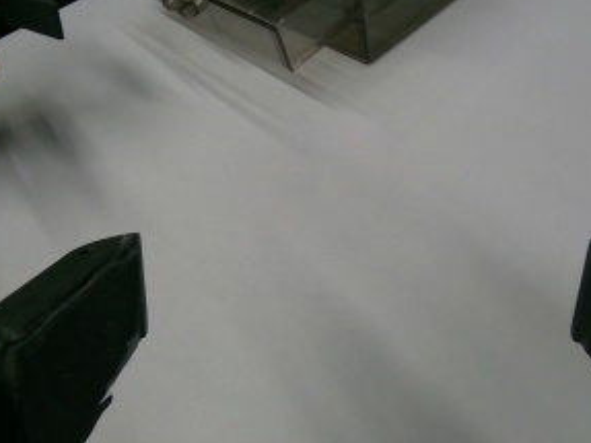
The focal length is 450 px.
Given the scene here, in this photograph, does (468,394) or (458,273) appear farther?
(458,273)

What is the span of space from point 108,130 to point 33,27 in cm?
8.0

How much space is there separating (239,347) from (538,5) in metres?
0.303

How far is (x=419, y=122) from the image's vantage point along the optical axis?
26.6 centimetres

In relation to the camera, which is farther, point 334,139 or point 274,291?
point 334,139

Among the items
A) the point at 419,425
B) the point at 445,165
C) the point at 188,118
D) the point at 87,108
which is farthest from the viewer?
the point at 87,108

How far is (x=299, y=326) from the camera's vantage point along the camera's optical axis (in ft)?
0.691

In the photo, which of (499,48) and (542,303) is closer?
(542,303)

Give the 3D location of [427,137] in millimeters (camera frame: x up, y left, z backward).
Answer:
(49, -77, -258)

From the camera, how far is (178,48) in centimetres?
38.5

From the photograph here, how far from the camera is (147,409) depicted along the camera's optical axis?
0.676 ft

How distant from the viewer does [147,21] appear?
1.409 ft

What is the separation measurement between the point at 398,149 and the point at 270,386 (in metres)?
0.147

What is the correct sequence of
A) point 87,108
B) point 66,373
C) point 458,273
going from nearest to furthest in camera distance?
point 66,373, point 458,273, point 87,108

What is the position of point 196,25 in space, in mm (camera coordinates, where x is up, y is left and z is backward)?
(176, 88, -402)

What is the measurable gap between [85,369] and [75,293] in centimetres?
1.2

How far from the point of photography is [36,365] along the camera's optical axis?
60 mm

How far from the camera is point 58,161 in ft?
1.091

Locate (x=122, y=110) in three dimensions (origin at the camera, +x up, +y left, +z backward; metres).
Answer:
(0.087, 0.134, -0.352)

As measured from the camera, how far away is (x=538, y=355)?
6.94 inches

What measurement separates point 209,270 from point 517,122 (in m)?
0.190

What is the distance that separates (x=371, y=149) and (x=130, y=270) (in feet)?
0.667

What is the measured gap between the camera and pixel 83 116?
360mm
